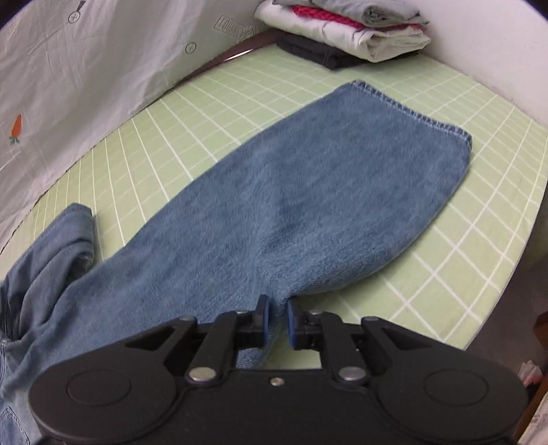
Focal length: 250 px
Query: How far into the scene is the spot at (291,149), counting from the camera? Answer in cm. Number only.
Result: 28
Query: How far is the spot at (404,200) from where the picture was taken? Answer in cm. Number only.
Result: 22
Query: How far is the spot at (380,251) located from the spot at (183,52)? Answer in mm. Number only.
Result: 553
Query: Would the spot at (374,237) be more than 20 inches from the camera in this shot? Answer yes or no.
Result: No.
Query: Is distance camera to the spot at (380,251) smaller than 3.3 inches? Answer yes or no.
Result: No.
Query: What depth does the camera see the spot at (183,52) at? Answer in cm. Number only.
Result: 42
